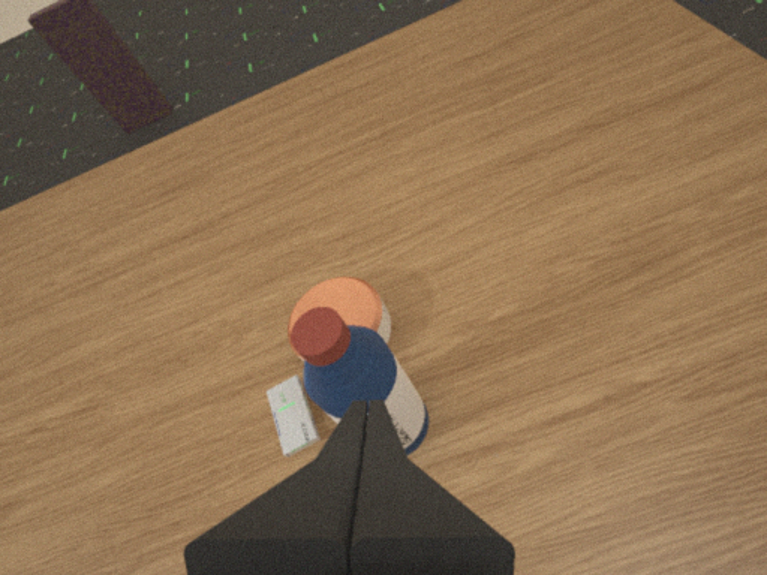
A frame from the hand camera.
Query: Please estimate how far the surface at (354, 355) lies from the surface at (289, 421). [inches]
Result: 6.1 in.
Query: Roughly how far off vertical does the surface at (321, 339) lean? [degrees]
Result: 90°.
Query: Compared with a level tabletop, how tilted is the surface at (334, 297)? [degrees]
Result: 0°.
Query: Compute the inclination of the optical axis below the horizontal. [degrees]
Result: 51°.
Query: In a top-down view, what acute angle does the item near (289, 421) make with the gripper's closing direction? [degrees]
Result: 67°.
